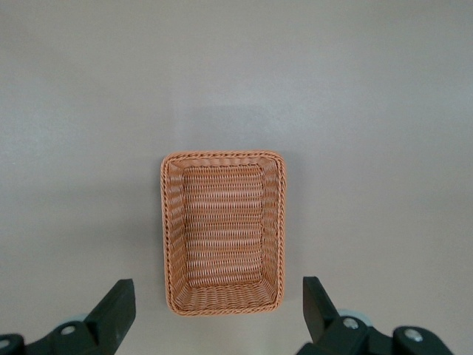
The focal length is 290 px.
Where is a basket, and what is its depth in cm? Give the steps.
Pixel: (222, 197)
Endpoints: (222, 151), (226, 313)
Apparent span = √((226 − 222)² + (313 − 151)²) = 162 px
Physical span ≈ 33.5 cm
Distance = focal length × physical span / apparent span = 290 × 33.5 / 162 = 60.0 cm
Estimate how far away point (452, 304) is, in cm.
68.4
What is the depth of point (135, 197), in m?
0.606
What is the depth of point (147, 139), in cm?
59.2
